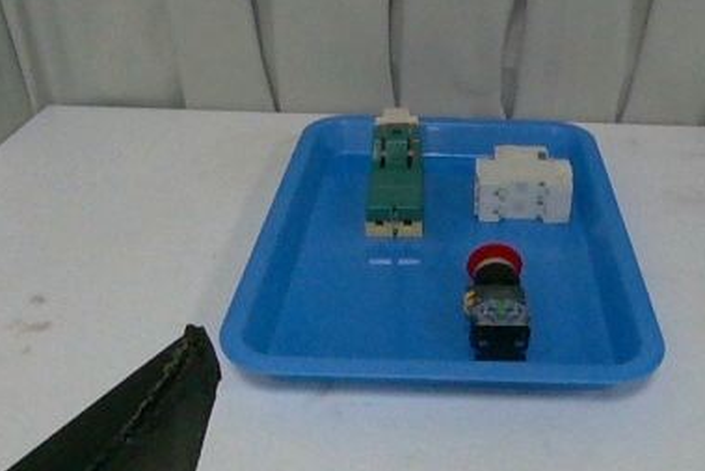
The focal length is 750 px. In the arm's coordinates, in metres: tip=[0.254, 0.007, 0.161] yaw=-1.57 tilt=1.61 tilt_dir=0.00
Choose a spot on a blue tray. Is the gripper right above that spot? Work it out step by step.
Blue tray: at (333, 304)
Spot straight below the gripper: below the image
Gap right in the image ≈ -0.073 m
Gap up in the image ≈ 0.333 m
Image right, in the arm's axes = (cos(yaw), sin(yaw)) = (cos(-1.57), sin(-1.57)) = (0.001, -1.000)
Image up, in the arm's axes = (-sin(yaw), cos(yaw)) = (1.000, 0.001)
Move = gap right · image right + gap up · image up = -0.073 · (0.001, -1.000) + 0.333 · (1.000, 0.001) = (0.333, 0.073) m
New position = tip + move = (0.254, 0.007) + (0.333, 0.073) = (0.587, 0.080) m
Length of the move = √(0.333² + 0.073²) = 0.341 m
Lined up (within 0.02 m)? 0.341 ≥ 0.02, so no
